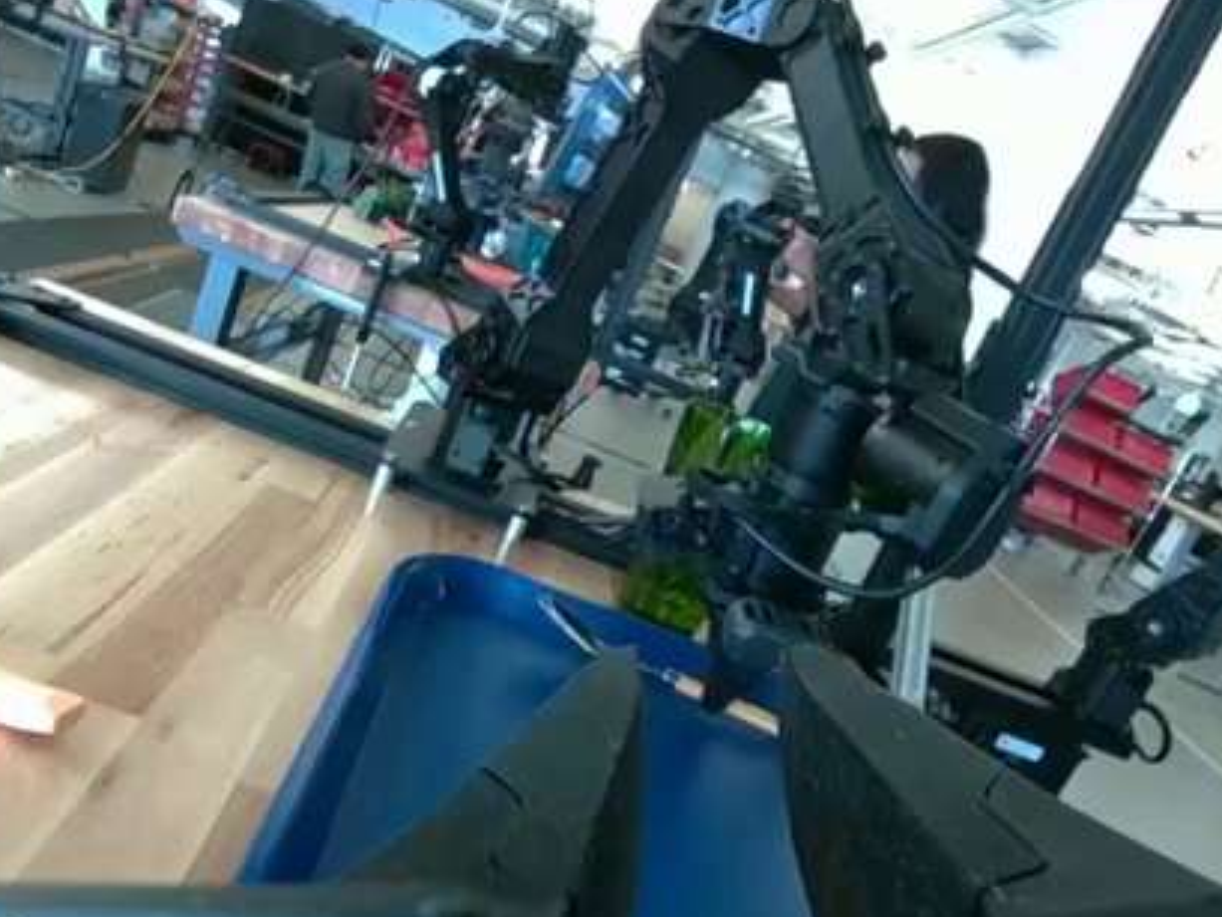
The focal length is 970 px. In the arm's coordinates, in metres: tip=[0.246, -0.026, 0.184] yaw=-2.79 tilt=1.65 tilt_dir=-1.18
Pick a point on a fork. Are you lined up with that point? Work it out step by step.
Fork: at (34, 709)
Going straight down, the gripper lands: below the picture
Offset right in the picture ~ -0.170 m
Offset up in the picture ~ 0.217 m
Picture right, in the arm's axes = (cos(yaw), sin(yaw)) = (cos(-2.79), sin(-2.79)) = (-0.939, -0.344)
Picture up, in the arm's axes = (-sin(yaw), cos(yaw)) = (0.344, -0.939)
Move = offset right * picture right + offset up * picture up = -0.170 * (-0.939, -0.344) + 0.217 * (0.344, -0.939) = (0.234, -0.145) m
Target = tip + move = (0.246, -0.026) + (0.234, -0.145) = (0.480, -0.171) m
Distance to move = sqrt(0.234**2 + (-0.145)**2) = 0.275 m
Lined up (within 0.02 m)? 0.275 >= 0.02, so no
